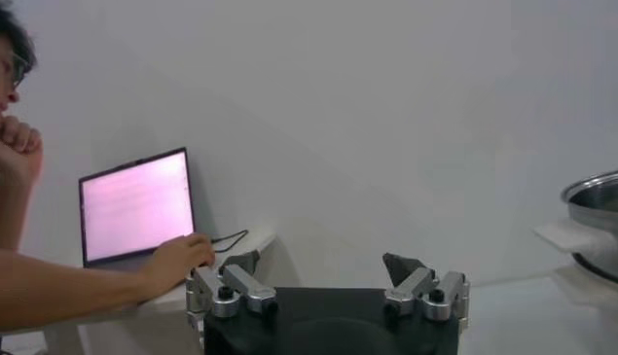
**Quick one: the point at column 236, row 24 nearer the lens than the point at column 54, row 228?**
yes

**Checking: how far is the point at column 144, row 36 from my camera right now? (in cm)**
The camera sees the point at column 144, row 36 at a depth of 80 centimetres.

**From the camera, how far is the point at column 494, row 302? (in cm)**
The image puts the point at column 494, row 302 at a depth of 58 centimetres.

